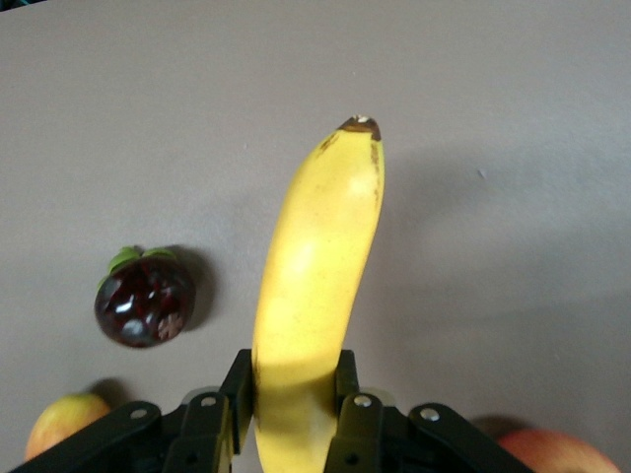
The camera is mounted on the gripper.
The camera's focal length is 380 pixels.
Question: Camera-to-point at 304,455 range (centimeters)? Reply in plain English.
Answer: Maybe 14.4 centimetres.

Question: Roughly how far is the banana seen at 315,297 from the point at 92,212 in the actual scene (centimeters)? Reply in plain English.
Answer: Straight line: 22.5 centimetres.

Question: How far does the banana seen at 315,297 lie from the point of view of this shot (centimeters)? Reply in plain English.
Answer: About 13.4 centimetres.

